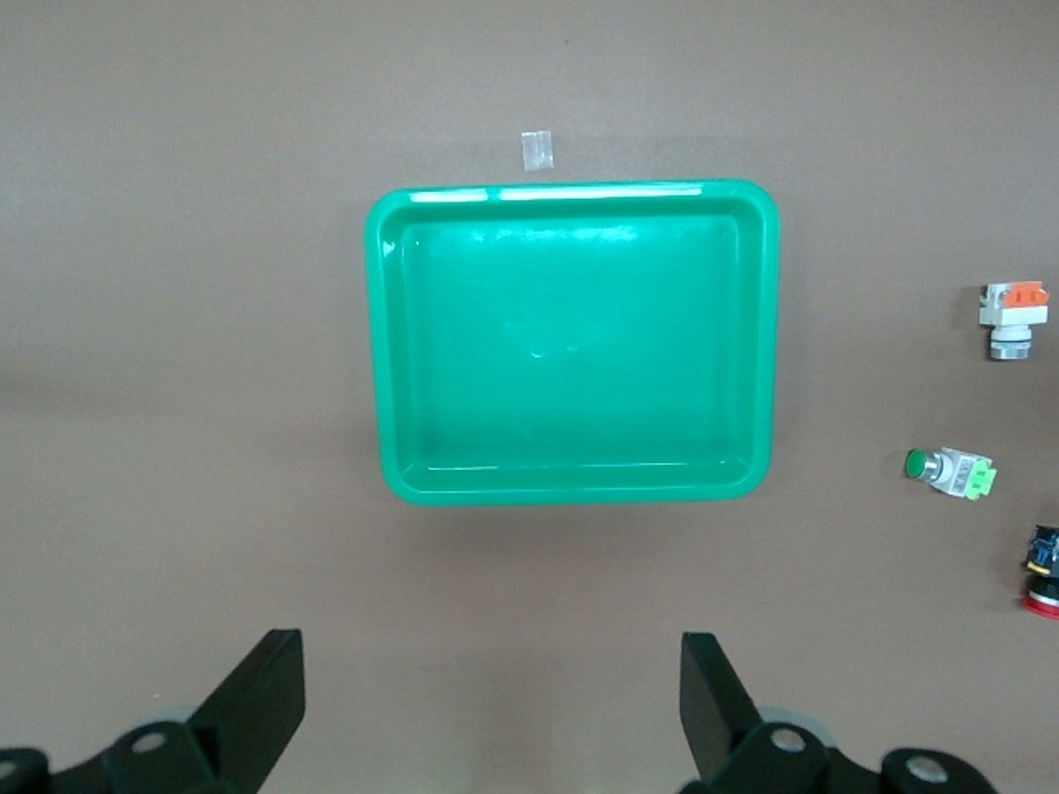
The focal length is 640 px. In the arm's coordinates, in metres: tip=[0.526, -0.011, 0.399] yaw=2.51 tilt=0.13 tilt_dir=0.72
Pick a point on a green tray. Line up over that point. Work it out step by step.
Green tray: at (575, 334)
Where the gripper would land: (535, 376)
Gap right in the picture ≈ 0.035 m
Gap up in the picture ≈ 0.037 m
Picture right, in the arm's axes = (cos(yaw), sin(yaw)) = (cos(2.51), sin(2.51)) = (-0.807, 0.590)
Picture up, in the arm's axes = (-sin(yaw), cos(yaw)) = (-0.590, -0.807)
Move = gap right * picture right + gap up * picture up = 0.035 * (-0.807, 0.590) + 0.037 * (-0.590, -0.807) = (-0.050, -0.009) m
Target = tip + move = (0.526, -0.011) + (-0.050, -0.009) = (0.476, -0.020) m
Length of the move = sqrt((-0.050)^2 + (-0.009)^2) = 0.051 m
Lined up before moving (within 0.02 m)? 0.051 >= 0.02, so no
